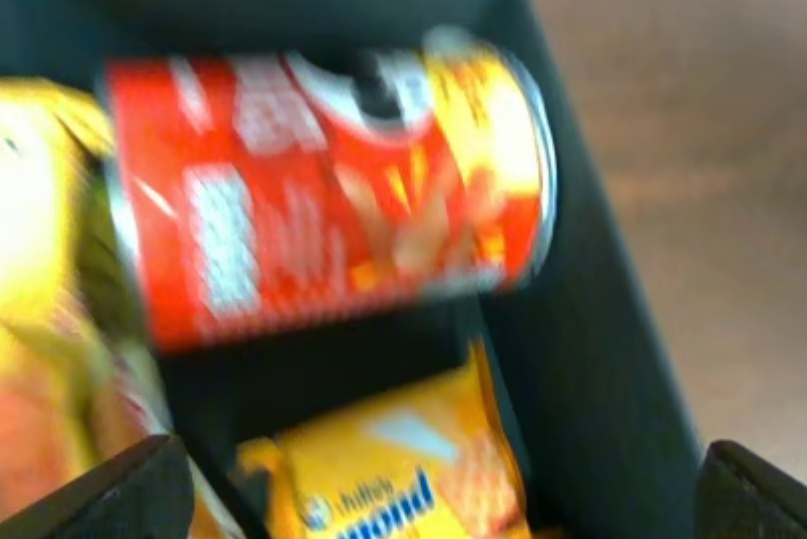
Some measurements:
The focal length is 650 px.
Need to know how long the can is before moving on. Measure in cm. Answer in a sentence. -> A ruler laid along the can would read about 10.1 cm.
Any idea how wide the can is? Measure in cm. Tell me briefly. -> The can is roughly 6.2 cm across.
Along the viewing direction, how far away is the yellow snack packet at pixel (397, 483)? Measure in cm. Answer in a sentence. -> Relative to the camera, the yellow snack packet at pixel (397, 483) sits at a depth of 16.2 cm.
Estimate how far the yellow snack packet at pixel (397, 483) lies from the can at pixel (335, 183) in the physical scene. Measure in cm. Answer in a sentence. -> The distance from the can at pixel (335, 183) to the yellow snack packet at pixel (397, 483) is 7.6 cm.
